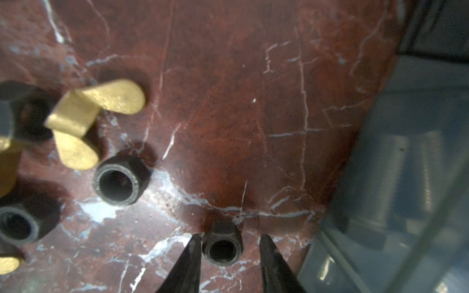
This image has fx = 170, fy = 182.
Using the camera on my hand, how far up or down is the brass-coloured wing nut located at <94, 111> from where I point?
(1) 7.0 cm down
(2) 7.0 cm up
(2) 7.0 cm up

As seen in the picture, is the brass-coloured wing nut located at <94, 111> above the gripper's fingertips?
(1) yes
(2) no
(1) yes

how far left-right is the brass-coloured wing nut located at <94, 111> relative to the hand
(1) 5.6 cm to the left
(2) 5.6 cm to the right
(1) 5.6 cm to the left

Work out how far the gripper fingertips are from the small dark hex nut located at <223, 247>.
0.6 cm

